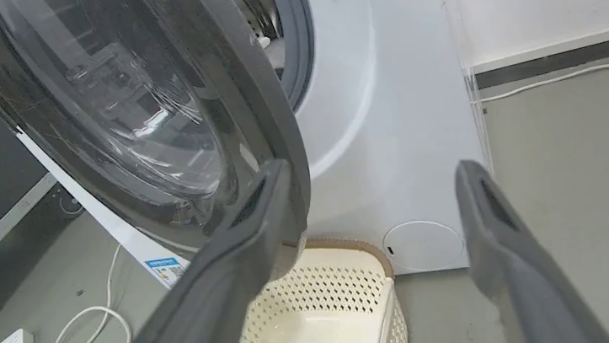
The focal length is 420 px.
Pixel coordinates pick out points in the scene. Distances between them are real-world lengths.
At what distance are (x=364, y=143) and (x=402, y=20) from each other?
155 millimetres

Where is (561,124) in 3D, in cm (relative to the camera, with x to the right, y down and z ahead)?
(50.7, -9.3, 75.4)

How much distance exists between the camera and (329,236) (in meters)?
0.61

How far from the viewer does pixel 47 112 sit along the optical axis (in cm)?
54.8

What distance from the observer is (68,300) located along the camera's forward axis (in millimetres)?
1073

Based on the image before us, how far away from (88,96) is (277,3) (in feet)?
0.93

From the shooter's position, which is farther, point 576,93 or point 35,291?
point 35,291

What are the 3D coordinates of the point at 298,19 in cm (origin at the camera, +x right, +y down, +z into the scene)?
(-0.7, -15.6, 42.0)

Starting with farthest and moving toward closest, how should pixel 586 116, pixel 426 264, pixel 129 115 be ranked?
pixel 586 116, pixel 426 264, pixel 129 115

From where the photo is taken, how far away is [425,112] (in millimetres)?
434

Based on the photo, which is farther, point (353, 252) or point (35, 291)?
point (35, 291)

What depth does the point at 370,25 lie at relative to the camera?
1.323 feet

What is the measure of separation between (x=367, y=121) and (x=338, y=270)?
248 mm

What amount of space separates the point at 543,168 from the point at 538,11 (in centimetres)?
36.4

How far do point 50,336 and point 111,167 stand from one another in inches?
25.22

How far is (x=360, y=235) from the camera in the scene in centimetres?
59.2

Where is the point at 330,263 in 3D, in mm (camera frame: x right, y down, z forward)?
(37, 132, 605)

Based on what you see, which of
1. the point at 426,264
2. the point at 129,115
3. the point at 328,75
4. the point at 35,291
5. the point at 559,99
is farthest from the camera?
the point at 35,291

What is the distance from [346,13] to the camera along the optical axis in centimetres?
40.4

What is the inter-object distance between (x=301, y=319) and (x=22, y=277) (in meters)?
0.99

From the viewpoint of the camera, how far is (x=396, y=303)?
1.628ft

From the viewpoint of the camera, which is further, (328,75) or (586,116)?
(586,116)

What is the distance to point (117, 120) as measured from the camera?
0.56 metres
